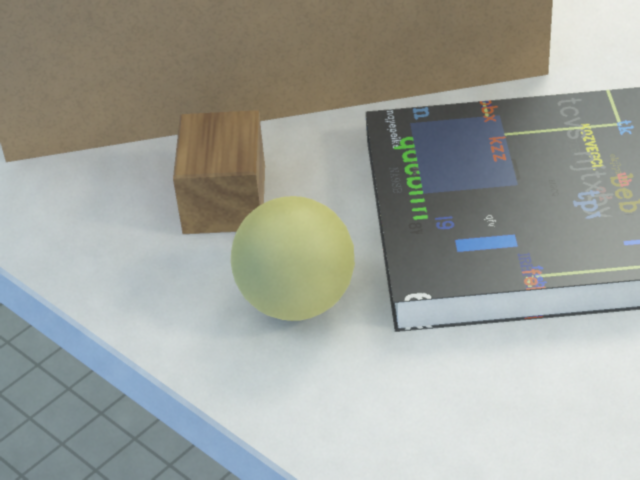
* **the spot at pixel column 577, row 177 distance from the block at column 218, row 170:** 17.4 centimeters
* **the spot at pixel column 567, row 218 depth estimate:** 66.4 centimeters
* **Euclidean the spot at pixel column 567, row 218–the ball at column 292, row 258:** 13.9 centimeters
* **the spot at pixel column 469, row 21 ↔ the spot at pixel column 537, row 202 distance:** 12.4 centimeters
